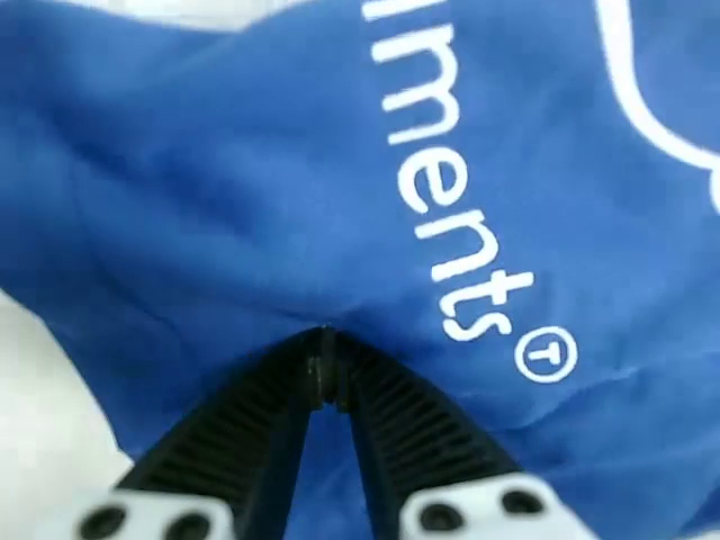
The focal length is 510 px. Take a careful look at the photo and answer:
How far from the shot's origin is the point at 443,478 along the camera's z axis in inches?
3.19

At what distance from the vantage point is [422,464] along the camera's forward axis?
3.32 inches

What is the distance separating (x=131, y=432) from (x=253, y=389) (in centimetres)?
5.0

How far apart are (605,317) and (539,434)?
41 millimetres

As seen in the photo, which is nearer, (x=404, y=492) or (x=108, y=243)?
(x=404, y=492)

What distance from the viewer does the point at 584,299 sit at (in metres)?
0.132

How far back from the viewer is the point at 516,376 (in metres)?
0.139

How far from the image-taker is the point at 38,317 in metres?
0.119

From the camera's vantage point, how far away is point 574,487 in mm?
153

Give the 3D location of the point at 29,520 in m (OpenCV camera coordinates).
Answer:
(-0.089, 0.072, 0.142)

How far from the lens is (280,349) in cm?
12.0

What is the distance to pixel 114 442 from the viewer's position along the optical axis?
5.28 inches

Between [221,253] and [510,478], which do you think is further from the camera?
[221,253]

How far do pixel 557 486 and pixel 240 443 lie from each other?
10.8cm

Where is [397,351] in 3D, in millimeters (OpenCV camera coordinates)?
(13, 23, 133)

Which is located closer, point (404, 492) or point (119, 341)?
point (404, 492)

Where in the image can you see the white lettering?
(449,191)

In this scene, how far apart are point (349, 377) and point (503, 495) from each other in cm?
4.3
